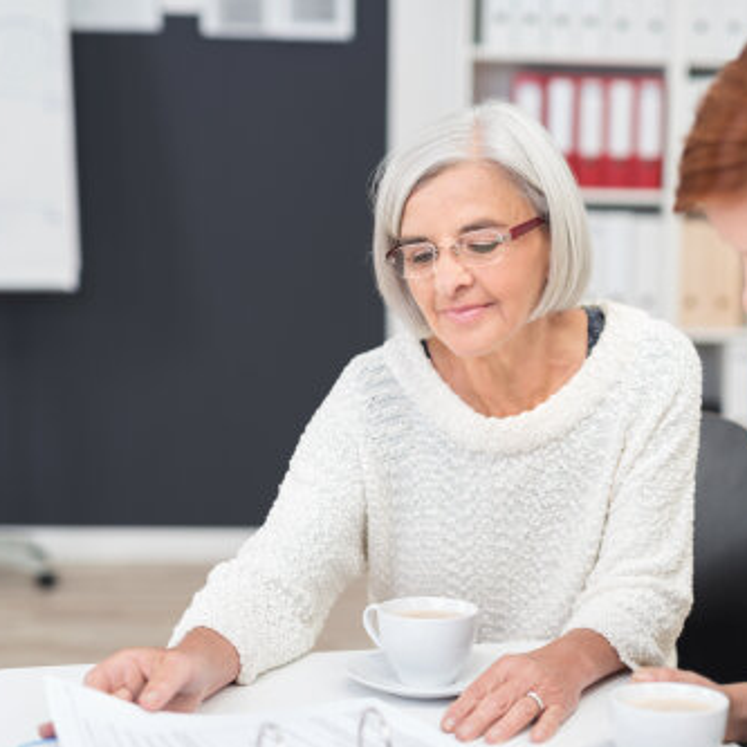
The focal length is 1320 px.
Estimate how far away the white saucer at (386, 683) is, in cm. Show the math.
Edges: (345, 669), (489, 665)
Actual size ≈ 13.0 cm
Apparent size = √((489 − 345)² + (669 − 665)²) = 144 px
Depth = focal length × actual size ÷ apparent size = 1320 × 13.0 ÷ 144 = 119.2 cm
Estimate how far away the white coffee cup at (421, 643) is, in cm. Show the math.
Edges: (363, 625), (477, 625)
Actual size ≈ 9.9 cm
Apparent size = 477 − 363 = 114 px
Depth = focal length × actual size ÷ apparent size = 1320 × 9.9 ÷ 114 = 114.6 cm
